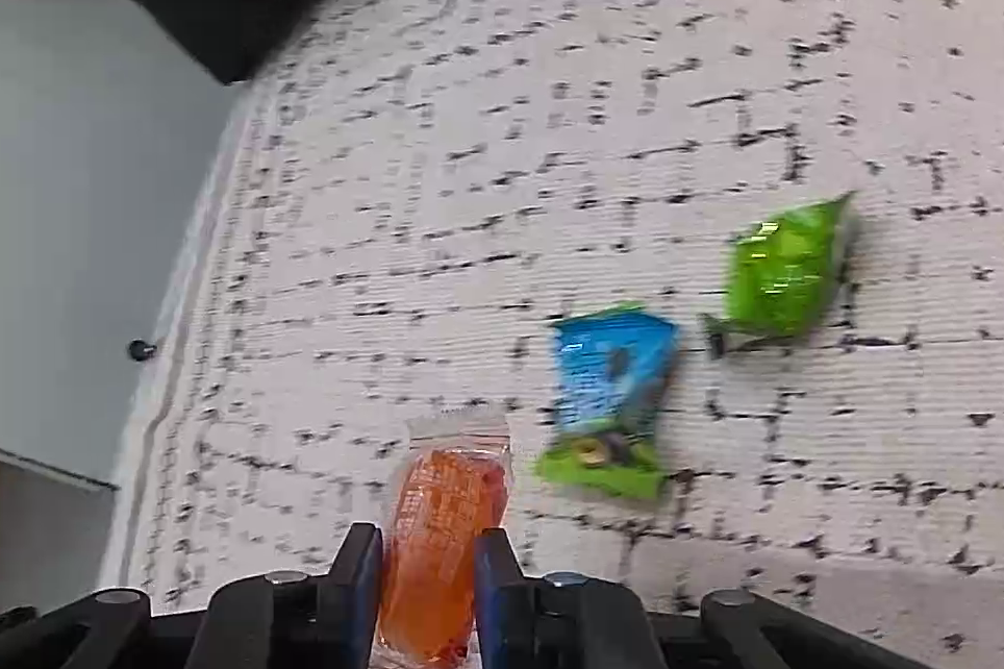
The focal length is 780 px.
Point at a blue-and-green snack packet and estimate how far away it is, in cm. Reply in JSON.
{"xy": [618, 353], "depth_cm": 24.1}
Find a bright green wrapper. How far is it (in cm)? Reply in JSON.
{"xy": [785, 265], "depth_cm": 19.1}
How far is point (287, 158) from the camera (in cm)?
47.1
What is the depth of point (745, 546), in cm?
20.4
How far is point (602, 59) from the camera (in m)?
0.304
